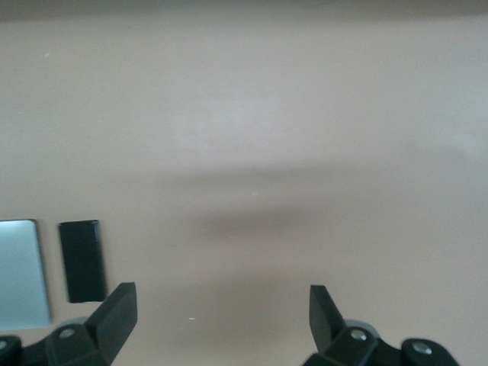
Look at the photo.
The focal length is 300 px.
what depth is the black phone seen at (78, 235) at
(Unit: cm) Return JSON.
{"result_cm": 54.6}

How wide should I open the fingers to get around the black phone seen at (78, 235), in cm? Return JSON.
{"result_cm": 7.4}

